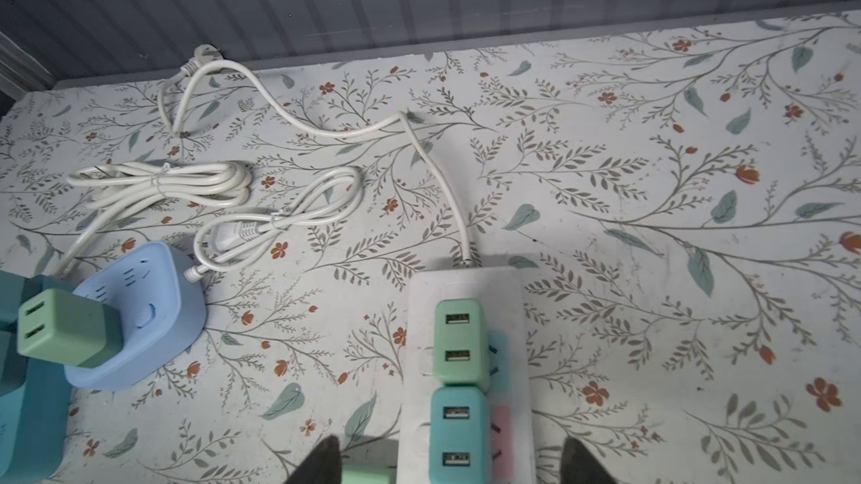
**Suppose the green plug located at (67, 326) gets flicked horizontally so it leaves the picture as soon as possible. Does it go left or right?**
left

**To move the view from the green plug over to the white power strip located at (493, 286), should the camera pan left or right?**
right

